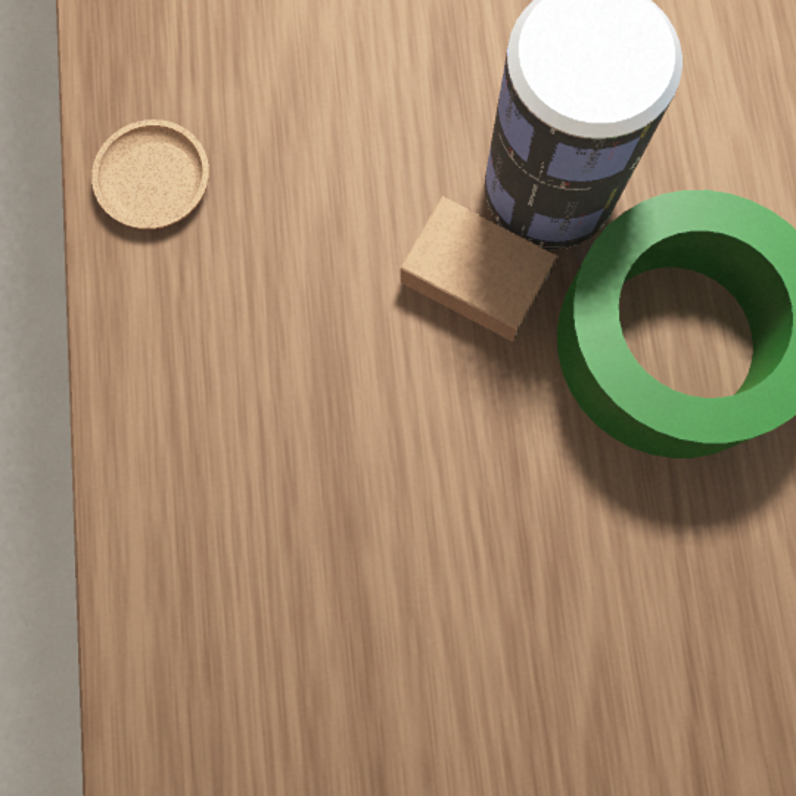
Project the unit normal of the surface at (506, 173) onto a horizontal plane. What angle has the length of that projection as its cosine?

0°

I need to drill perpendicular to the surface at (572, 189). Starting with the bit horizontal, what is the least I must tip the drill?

0°

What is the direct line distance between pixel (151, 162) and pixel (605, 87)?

23.8 centimetres

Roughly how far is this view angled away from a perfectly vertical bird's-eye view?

12°

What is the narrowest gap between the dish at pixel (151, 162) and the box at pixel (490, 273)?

10.6 centimetres

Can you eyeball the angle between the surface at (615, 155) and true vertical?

0°

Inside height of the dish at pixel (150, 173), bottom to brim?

0.7 centimetres

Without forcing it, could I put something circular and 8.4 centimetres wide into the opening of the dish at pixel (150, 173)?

no

